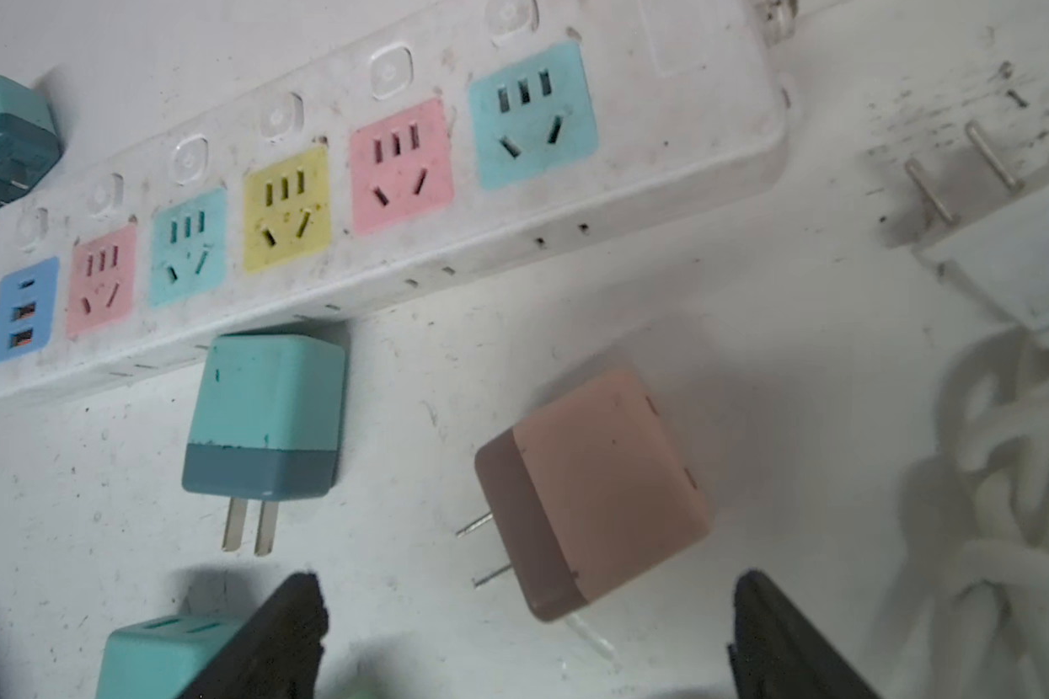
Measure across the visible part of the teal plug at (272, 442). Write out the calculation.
Physical size: about 4.6 cm
Opposite edges: (191, 431), (339, 452)
Apparent size = sqrt((339 - 191)^2 + (452 - 431)^2) = 149 px
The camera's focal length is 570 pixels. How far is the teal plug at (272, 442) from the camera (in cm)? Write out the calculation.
Distance = focal length * physical size / apparent size = 570 * 4.6 / 149 = 17.6 cm
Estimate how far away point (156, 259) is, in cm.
19.6
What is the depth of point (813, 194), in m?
0.15
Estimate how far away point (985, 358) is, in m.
0.13
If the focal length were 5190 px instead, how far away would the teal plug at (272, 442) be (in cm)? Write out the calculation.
Distance = focal length * physical size / apparent size = 5190 * 4.6 / 149 = 160.2 cm
